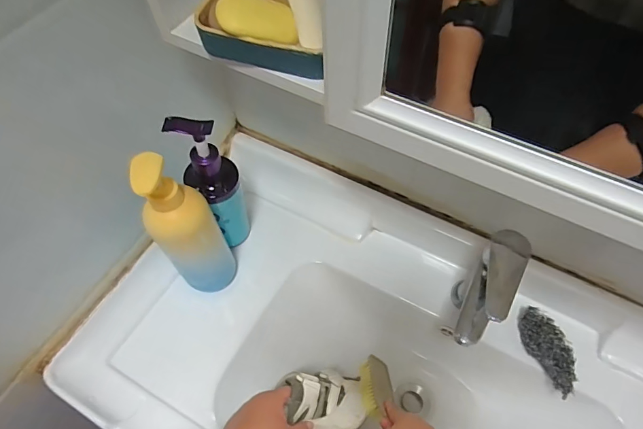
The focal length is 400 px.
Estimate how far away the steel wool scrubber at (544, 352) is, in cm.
52.6
